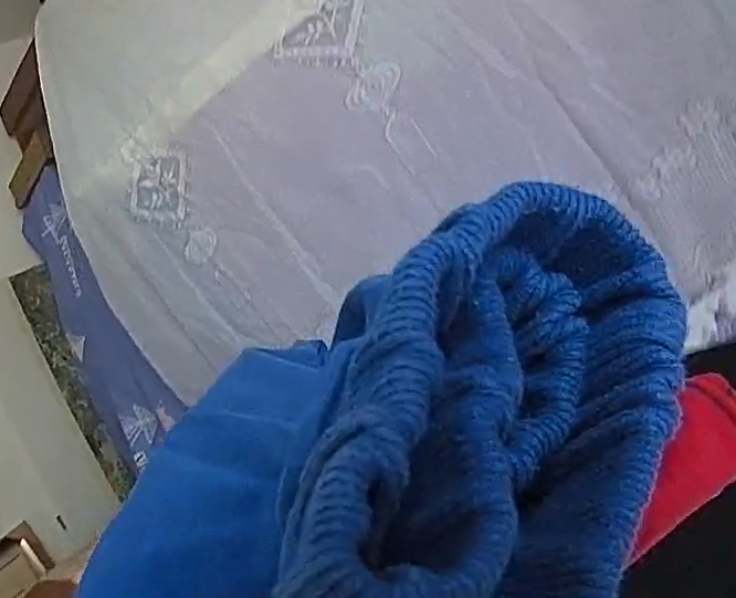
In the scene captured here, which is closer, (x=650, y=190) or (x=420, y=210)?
(x=650, y=190)

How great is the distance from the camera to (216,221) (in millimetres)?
1122

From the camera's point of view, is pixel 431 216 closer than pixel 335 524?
No

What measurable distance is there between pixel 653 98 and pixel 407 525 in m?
0.689

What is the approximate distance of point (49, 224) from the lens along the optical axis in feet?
5.818

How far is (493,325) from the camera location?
93 millimetres

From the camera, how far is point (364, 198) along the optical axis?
94.5 cm

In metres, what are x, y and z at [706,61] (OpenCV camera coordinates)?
(0.324, -0.255, 0.594)

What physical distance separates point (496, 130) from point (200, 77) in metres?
0.508

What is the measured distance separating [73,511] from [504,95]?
164.6 cm

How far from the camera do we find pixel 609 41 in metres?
0.667

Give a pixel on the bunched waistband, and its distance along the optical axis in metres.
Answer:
(479,480), 0.083 metres

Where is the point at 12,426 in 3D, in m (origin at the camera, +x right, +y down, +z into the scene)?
(-1.029, 0.312, 1.752)

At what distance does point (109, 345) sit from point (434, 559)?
1.734 m

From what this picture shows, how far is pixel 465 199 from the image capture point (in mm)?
856

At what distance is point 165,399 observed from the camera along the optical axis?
1565 mm

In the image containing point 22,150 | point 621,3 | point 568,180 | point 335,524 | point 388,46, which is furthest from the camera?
point 22,150

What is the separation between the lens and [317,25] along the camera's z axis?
891mm
